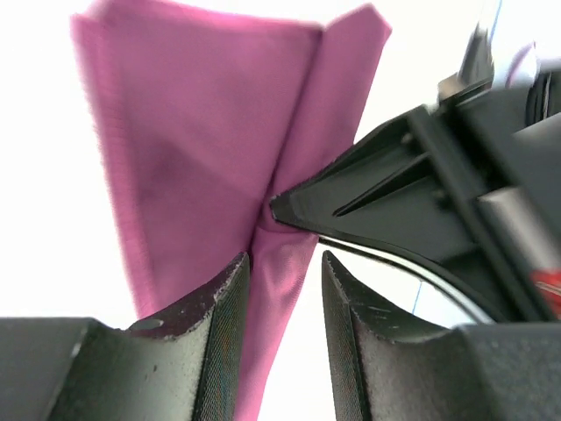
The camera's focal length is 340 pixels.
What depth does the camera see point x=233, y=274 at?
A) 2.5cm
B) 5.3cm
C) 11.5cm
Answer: C)
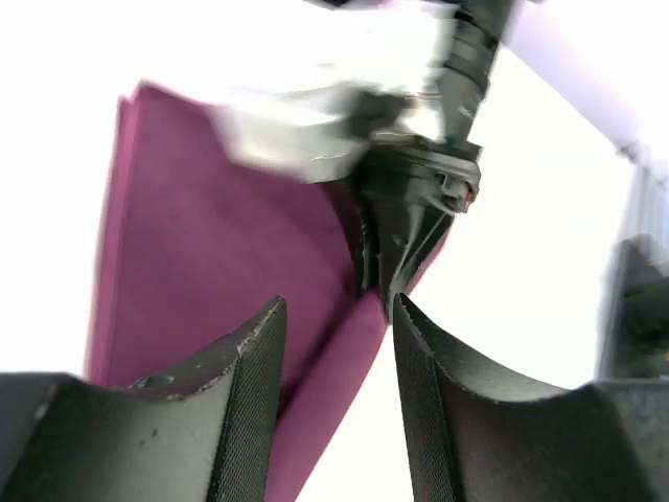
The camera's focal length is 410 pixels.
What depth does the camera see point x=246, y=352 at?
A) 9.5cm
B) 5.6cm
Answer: A)
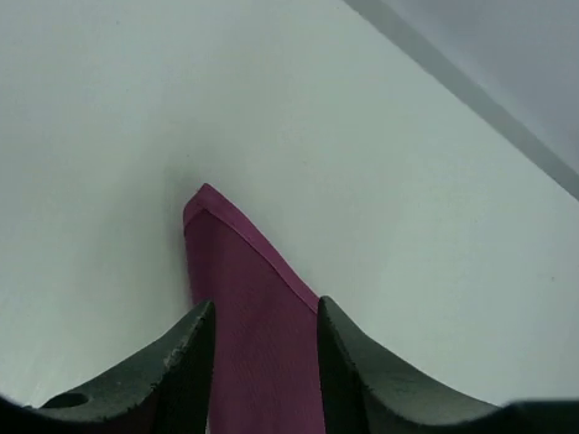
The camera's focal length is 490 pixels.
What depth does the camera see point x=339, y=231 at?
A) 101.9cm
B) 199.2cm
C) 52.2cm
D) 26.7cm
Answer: D)
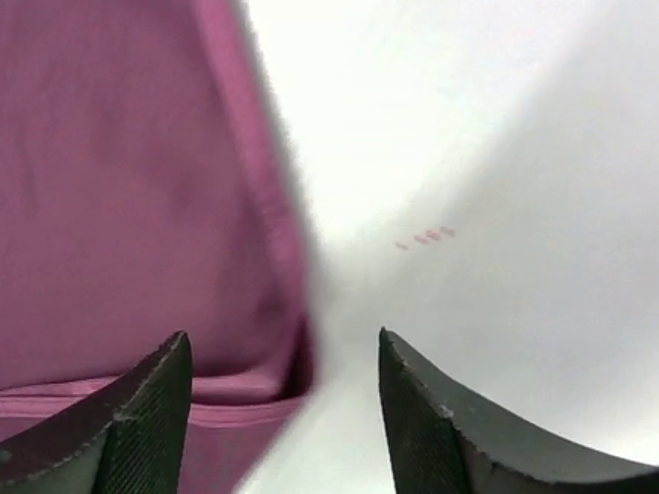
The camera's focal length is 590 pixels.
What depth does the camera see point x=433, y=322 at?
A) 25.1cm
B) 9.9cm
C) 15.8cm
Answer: C)
